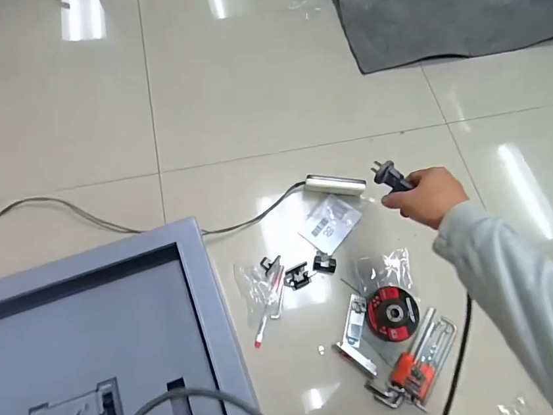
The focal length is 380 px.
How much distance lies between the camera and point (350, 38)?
2.888ft

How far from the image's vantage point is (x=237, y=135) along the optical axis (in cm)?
77.7

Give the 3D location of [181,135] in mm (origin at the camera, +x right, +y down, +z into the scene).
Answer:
(-192, -145, 775)

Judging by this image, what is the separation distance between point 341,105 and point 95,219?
1.740ft

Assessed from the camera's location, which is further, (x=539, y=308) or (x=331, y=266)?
(x=331, y=266)

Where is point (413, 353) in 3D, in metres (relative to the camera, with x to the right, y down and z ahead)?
(0.223, 0.238, 0.629)

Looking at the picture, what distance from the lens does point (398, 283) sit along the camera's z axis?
66.6cm

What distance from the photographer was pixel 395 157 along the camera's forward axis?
2.498ft

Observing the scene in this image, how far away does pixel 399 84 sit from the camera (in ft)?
2.75

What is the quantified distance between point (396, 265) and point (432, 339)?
131 millimetres

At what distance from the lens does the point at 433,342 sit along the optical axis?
2.080ft

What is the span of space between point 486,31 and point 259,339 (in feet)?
2.79

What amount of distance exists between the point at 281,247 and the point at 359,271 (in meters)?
0.14

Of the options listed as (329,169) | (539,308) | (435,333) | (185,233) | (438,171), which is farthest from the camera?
(329,169)

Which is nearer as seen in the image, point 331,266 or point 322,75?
point 331,266

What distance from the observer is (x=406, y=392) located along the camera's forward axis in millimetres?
608

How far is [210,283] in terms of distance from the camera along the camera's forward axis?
517 millimetres

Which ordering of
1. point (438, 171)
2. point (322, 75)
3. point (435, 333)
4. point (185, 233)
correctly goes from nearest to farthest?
point (438, 171) < point (185, 233) < point (435, 333) < point (322, 75)

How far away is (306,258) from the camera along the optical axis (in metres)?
0.69

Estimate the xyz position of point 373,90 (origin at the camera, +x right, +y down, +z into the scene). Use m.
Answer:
(0.206, -0.251, 0.828)

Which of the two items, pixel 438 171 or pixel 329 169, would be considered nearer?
pixel 438 171

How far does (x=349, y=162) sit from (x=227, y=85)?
0.30 metres

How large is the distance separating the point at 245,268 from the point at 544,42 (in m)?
0.84
